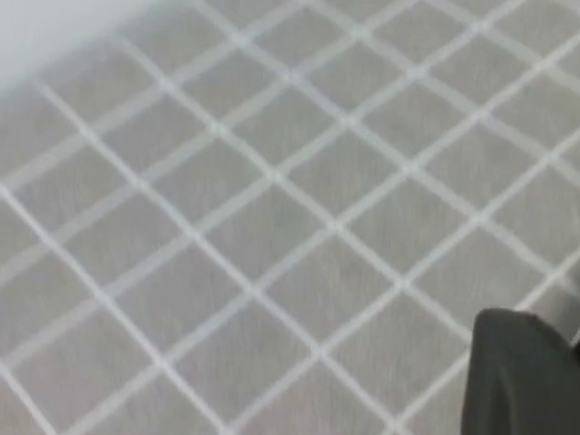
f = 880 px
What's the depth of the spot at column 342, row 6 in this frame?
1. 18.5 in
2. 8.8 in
1
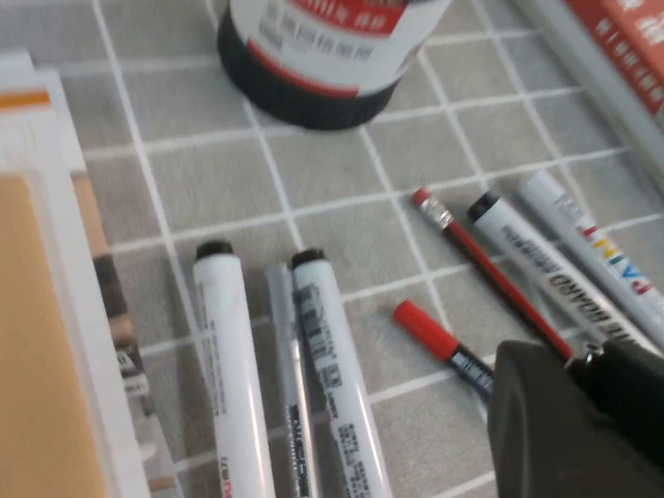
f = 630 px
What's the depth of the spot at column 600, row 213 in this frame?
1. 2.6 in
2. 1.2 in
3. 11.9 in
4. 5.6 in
3
